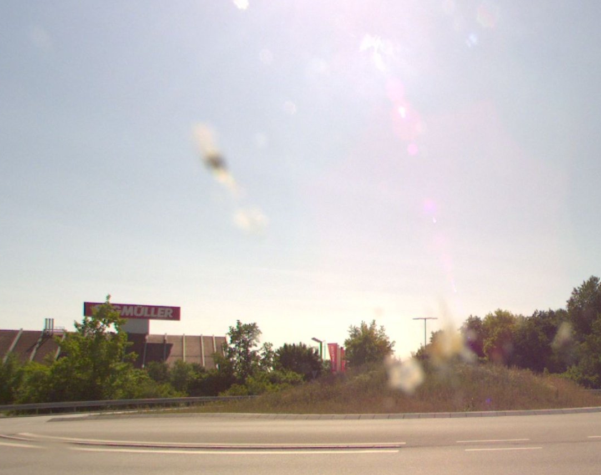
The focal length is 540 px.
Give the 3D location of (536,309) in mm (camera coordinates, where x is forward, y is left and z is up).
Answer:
(71257, -32885, -8912)

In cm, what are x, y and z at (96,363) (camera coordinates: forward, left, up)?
(5174, 1636, -1071)

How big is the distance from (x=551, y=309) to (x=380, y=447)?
68.4m

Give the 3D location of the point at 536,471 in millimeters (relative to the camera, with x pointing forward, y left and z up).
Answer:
(6688, -3229, -3180)

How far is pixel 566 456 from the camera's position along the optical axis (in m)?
7.70

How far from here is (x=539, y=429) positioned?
38.7 ft

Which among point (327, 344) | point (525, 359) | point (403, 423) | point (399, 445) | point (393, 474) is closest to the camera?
point (393, 474)

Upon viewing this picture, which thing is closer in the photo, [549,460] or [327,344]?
[549,460]

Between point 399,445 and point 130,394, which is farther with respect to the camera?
point 130,394

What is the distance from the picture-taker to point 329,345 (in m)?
77.5

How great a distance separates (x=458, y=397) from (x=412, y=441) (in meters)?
12.5

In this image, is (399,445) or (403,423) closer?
(399,445)

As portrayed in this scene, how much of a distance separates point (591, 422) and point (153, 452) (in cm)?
1055

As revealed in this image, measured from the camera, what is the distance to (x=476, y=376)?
24.5 metres

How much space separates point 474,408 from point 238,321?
4798cm

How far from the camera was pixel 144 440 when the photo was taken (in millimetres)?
14401

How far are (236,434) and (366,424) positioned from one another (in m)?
3.60

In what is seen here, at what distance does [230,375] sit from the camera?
6249 cm

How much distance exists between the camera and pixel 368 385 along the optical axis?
88.9ft

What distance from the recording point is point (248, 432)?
14.8 meters

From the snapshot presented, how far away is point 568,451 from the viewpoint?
808cm

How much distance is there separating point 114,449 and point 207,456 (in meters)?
2.90

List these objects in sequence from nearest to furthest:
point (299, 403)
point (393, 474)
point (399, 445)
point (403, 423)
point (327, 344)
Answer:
point (393, 474) → point (399, 445) → point (403, 423) → point (299, 403) → point (327, 344)
